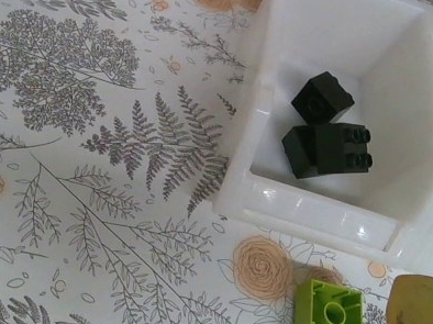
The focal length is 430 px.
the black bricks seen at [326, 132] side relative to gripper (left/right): Right
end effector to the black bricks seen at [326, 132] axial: 18.0 centimetres
